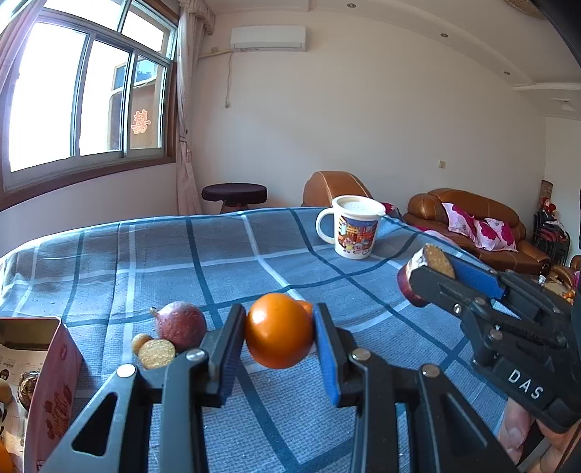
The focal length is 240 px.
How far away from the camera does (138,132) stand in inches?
63.21

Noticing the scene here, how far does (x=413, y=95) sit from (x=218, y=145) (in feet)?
7.451

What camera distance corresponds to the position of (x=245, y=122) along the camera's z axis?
2249mm

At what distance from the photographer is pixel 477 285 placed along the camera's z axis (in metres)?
0.123

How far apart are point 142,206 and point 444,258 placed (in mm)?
2002

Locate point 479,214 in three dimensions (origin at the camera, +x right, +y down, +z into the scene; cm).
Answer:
(226.9, -30.1, 214.1)

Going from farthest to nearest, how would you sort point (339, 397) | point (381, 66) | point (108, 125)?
1. point (381, 66)
2. point (108, 125)
3. point (339, 397)

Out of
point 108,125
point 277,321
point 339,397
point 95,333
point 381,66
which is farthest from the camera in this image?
point 381,66

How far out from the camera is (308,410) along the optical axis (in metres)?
0.146

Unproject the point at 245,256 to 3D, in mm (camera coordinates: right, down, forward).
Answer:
(-75, 33, 389)

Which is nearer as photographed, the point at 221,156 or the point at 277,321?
the point at 277,321

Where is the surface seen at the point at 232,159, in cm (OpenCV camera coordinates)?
(-60.7, -82.5, 237.3)

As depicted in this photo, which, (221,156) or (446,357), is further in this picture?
(221,156)

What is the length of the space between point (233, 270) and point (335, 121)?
2327mm

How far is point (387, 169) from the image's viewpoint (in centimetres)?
237.8

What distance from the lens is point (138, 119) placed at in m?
1.551

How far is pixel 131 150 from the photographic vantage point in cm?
144.1

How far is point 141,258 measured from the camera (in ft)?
1.038

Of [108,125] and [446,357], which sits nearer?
[446,357]

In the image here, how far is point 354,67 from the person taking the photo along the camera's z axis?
200.9 centimetres

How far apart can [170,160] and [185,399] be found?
93.96 inches

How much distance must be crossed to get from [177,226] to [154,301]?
0.161m

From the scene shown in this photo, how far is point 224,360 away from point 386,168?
104.93 inches
